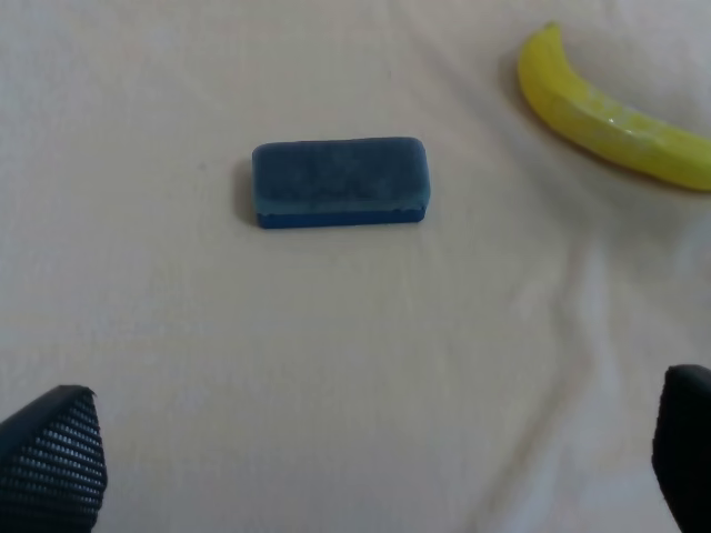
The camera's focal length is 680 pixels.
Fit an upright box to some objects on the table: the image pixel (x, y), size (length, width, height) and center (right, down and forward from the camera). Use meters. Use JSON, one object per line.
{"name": "blue rectangular eraser", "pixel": [386, 180], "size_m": [0.112, 0.054, 0.026], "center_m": [-0.009, -0.053, 0.447]}

